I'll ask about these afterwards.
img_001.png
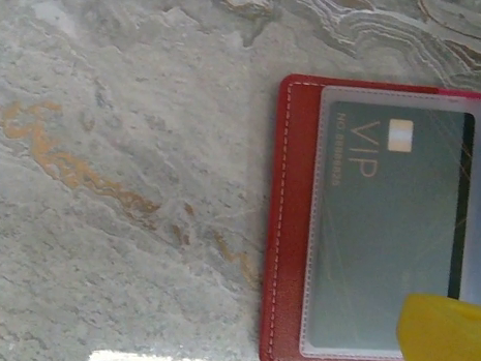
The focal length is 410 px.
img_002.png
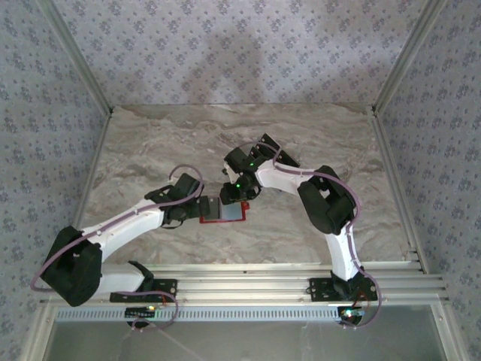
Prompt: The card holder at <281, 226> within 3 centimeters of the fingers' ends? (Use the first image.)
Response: no

